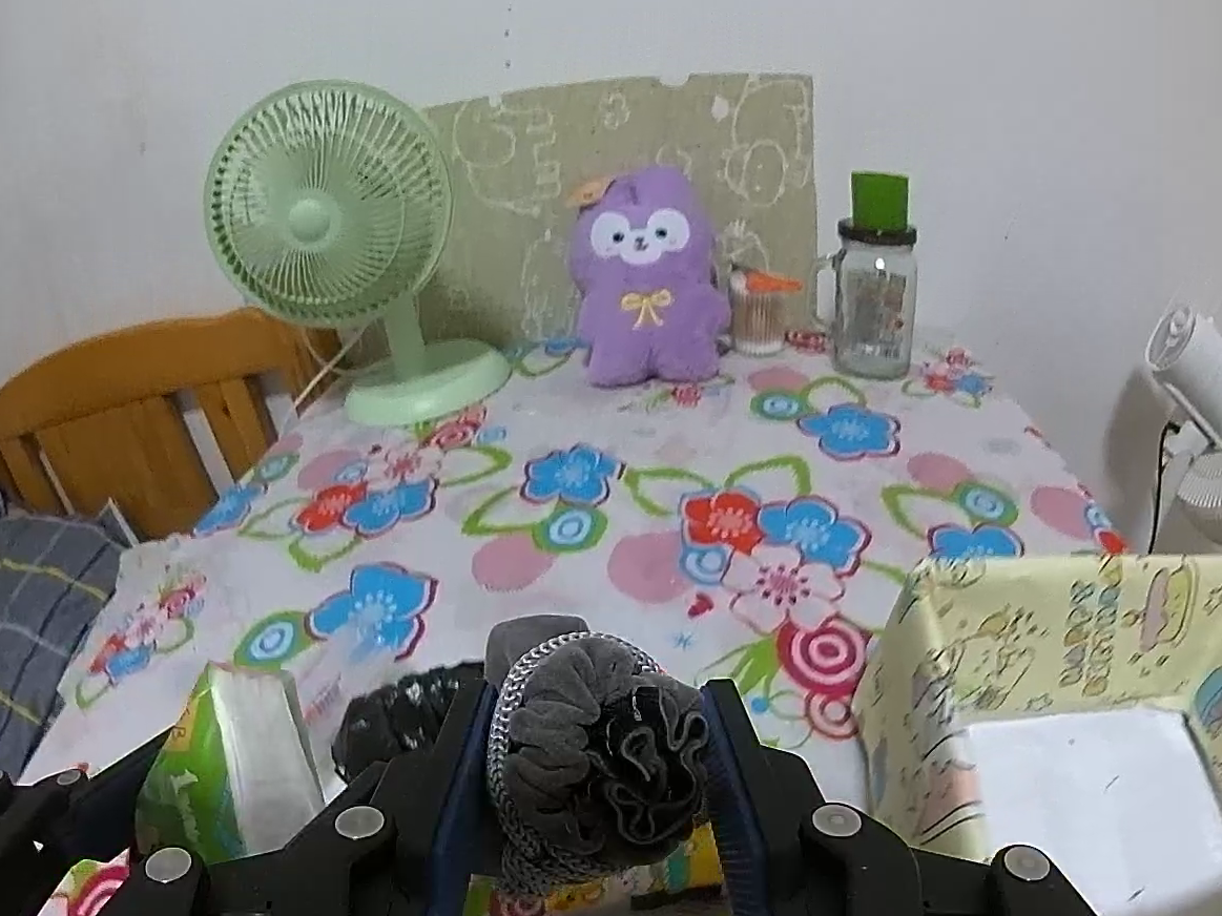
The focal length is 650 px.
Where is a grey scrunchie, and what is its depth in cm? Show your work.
Pixel: (597, 742)
Edges: (487, 772), (706, 740)
Size in pixels = √((706 − 487)² + (772 − 740)²) = 221 px
Physical size ≈ 3.5 cm
Depth = focal length × physical size ÷ size in pixels = 650 × 3.5 ÷ 221 = 10.3 cm
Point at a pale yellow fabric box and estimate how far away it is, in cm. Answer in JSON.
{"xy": [941, 657], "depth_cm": 17.1}
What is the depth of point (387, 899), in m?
0.067
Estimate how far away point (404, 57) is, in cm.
51.5
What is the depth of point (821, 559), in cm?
36.0
